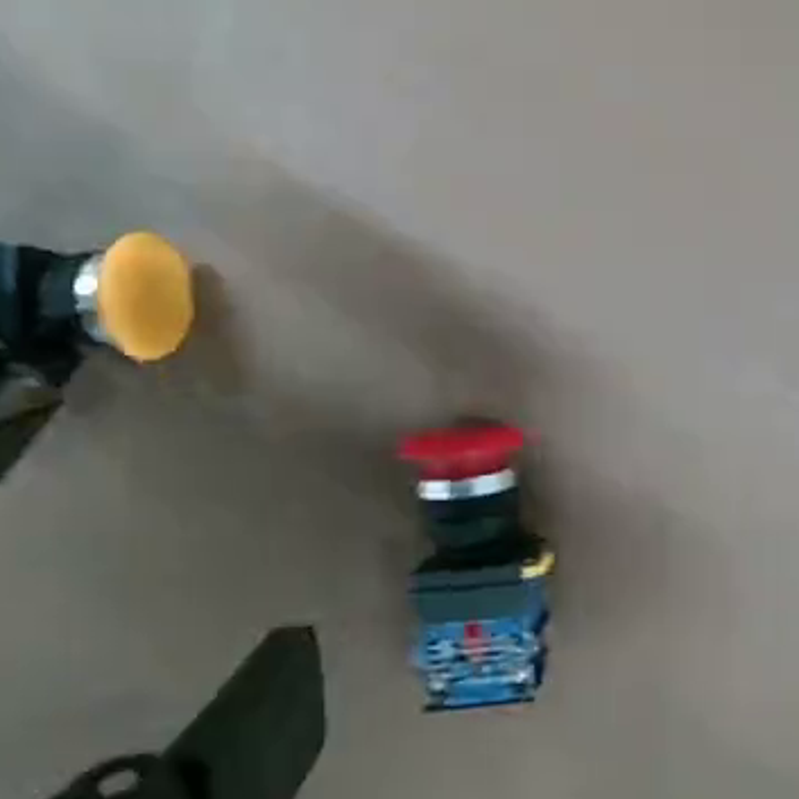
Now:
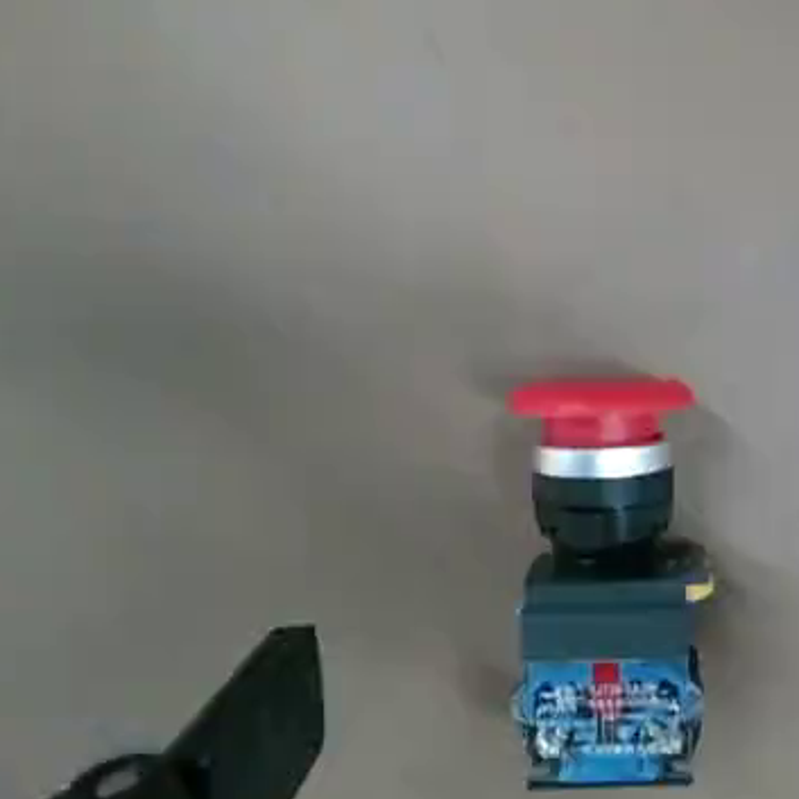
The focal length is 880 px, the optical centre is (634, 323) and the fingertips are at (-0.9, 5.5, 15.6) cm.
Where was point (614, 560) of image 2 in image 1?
[478, 553]
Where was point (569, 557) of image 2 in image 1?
[446, 553]
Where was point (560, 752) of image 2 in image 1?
[445, 686]
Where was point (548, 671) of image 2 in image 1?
[434, 631]
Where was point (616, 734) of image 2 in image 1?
[482, 670]
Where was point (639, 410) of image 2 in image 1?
[494, 451]
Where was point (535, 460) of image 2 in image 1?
[416, 489]
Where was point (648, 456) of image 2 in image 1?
[501, 478]
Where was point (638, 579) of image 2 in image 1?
[495, 566]
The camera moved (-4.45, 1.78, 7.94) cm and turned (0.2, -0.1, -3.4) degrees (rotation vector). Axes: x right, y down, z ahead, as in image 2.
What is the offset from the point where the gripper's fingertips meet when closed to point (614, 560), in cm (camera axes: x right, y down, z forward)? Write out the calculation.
Match in image 1: (478, 553)
Lens distortion: small
With the camera's turn undone = (478, 553) rotated by (-0.2, 0.1, 3.4) degrees = (466, 547)
Disparity in x = 466 - 614 = -148 px
Pixels from centre = 466 - 634 = -168 px
Depth = (focal length * move right - pixels from centre * move ahead) / disparity = (880 * (-4.45) - (-168) * 7.94) / (-148) = (-3916 - (-1333.92)) / (-148) = -2582.08 / (-148) = 17.4 cm
Right of the camera = (x - centre x) * depth / focal length = (614 - 634) * 17.4 / 880 = -0.4 cm
Down from the camera = (y - centre y) * depth / focal length = (560 - 323) * 17.4 / 880 = 4.7 cm
Offset = (right, down, depth) - fingertips = (-0.4, 4.7, 17.4) - (-0.9, 5.5, 15.6) = (0.5, -0.8, 1.8) cm
Would the fingertips close on that exact spot? no
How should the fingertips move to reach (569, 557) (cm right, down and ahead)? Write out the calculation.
Match in image 1: (446, 553)
Lens distortion: small
With the camera's turn undone = (446, 553) rotated by (-0.2, 0.1, 3.4) degrees = (434, 545)
Disparity in x = 434 - 569 = -135 px
Pixels from centre = 434 - 634 = -200 px
Depth = (focal length * move right - pixels from centre * move ahead) / disparity = (880 * (-4.45) - (-200) * 7.94) / (-135) = (-3916 - (-1588)) / (-135) = -2328 / (-135) = 17.2 cm
Right of the camera = (x - centre x) * depth / focal length = (569 - 634) * 17.2 / 880 = -1.3 cm
Down from the camera = (y - centre y) * depth / focal length = (557 - 323) * 17.2 / 880 = 4.6 cm
Offset = (right, down, depth) - fingertips = (-1.3, 4.6, 17.2) - (-0.9, 5.5, 15.6) = (-0.4, -0.9, 1.6) cm
Would the fingertips close on that exact spot? no
